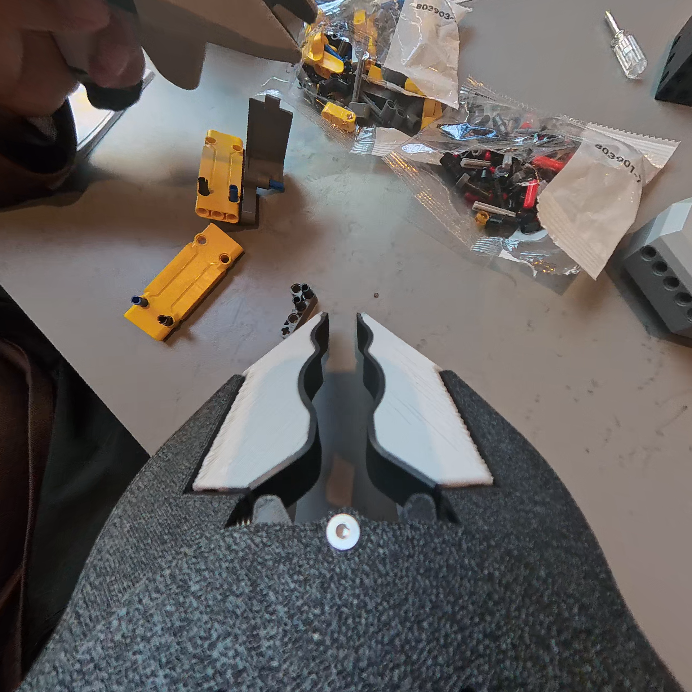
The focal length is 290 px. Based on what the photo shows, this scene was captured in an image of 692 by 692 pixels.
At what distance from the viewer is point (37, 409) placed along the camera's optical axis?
0.800ft

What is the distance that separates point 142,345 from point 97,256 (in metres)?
0.078

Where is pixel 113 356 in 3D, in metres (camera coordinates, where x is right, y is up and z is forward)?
(-0.138, -0.006, 0.172)

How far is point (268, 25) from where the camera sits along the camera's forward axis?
0.123 m

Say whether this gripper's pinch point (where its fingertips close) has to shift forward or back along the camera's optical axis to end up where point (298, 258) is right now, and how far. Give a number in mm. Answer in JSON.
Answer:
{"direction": "forward", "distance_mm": 24}

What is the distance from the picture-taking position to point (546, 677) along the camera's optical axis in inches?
1.47

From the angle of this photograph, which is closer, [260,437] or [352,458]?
[260,437]

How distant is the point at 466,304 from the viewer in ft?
0.515

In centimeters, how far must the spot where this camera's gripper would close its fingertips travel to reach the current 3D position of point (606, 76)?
23.4

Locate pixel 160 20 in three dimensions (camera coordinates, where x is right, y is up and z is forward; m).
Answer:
(-0.073, 0.129, 0.115)

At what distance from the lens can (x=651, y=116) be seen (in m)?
0.175

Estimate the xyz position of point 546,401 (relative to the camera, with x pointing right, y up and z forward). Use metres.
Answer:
(0.096, -0.027, 0.140)

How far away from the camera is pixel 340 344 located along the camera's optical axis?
0.159m

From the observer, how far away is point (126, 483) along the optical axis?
22.3 cm

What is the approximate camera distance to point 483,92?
18.8cm

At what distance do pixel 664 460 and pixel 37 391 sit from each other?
42.9 centimetres

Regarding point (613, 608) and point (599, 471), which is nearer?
point (613, 608)

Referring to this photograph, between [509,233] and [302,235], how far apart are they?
119mm

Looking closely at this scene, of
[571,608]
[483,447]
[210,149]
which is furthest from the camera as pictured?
[210,149]

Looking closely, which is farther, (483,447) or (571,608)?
(483,447)

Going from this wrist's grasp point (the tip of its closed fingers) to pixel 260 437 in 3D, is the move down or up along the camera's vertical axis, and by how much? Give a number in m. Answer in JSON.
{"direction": "down", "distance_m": 0.037}

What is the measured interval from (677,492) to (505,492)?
128 mm

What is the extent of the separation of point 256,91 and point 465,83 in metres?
0.151

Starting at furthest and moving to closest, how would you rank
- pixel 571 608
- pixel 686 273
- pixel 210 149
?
pixel 210 149 > pixel 686 273 > pixel 571 608

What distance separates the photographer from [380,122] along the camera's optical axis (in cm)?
19.4

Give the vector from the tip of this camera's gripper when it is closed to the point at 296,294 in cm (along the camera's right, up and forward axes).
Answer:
(-2.7, 1.5, 0.8)

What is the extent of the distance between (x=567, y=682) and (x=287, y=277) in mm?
173
